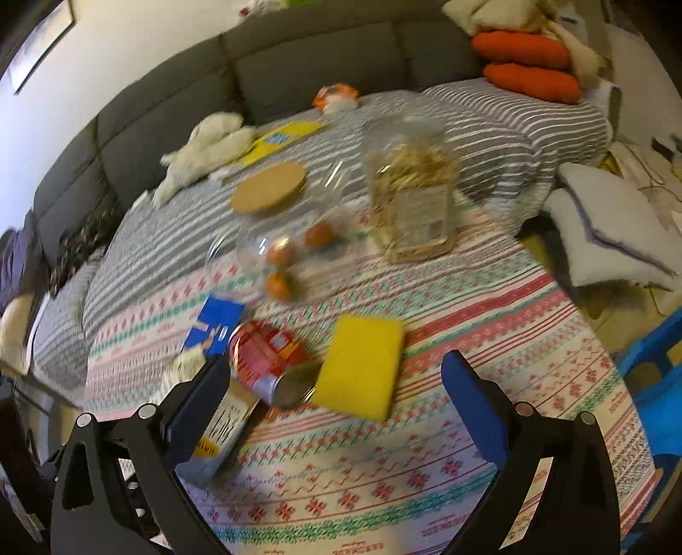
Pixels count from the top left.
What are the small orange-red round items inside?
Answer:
They are inside a clear container with a tan lid.
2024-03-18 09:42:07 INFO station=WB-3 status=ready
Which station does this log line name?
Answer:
WB-3
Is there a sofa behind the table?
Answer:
Yes, there is a grey sofa behind the table.
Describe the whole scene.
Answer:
A table with a colourful patterned cloth holds two clear containers, a red can-like item, a yellow block and a few packets. Behind it is a grey sofa with striped covers and some loose items on it. Two dark gripper fingers reach in from the bottom of the view.
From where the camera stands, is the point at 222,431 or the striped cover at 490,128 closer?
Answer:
point at 222,431
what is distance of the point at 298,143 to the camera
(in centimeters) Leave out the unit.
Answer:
45.1
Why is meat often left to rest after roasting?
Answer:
So it keeps more of its juices.
